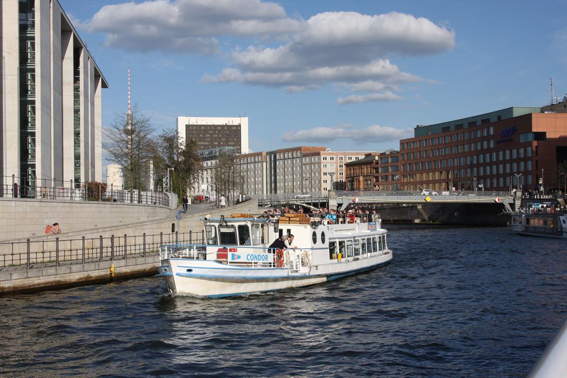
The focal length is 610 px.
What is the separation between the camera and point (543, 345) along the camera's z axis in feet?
64.5

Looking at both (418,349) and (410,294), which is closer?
(418,349)

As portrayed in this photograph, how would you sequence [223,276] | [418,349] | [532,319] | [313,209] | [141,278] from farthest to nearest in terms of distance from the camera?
[313,209]
[141,278]
[223,276]
[532,319]
[418,349]

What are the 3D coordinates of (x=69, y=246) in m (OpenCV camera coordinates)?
(-12.10, 3.26, 34.44)

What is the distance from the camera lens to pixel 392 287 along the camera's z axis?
3366cm

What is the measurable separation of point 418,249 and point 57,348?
143 feet

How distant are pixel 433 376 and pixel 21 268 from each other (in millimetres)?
21953

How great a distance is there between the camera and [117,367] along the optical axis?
17.2 meters

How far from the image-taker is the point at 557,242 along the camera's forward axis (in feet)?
217

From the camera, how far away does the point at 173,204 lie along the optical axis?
65125 millimetres

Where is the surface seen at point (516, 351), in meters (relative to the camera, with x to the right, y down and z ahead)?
(7.18, 4.99, 18.73)

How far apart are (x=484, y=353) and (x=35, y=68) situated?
4130 cm

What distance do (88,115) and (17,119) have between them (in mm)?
27038

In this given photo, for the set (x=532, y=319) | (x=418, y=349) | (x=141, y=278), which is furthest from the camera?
(x=141, y=278)

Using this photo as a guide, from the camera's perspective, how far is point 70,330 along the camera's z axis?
2150cm

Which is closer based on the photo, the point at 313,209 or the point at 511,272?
the point at 511,272

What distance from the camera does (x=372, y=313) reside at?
25.8m

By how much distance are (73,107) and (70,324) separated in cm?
4632

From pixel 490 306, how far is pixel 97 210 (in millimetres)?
27835

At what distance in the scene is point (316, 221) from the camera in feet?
112

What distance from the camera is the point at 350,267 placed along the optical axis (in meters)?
37.7

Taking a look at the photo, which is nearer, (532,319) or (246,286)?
(532,319)

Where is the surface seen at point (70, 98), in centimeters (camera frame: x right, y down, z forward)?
(-2144, -914, 6131)
